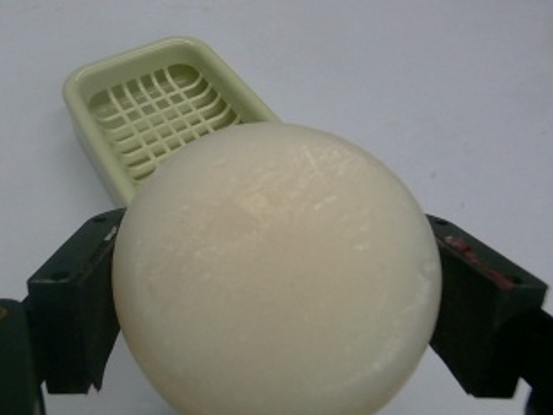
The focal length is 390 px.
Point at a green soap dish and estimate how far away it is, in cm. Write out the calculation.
Pixel: (159, 94)
Endpoints: (85, 146), (228, 67)
Size in the image = √((228 − 85)² + (146 − 67)²) = 163 px
True size ≈ 8.6 cm
Distance = focal length × true size ÷ size in the image = 390 × 8.6 ÷ 163 = 20.6 cm
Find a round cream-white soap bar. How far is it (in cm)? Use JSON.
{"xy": [276, 269], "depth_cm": 6.5}
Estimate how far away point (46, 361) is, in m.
0.068
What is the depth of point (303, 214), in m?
0.068
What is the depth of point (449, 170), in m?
0.218
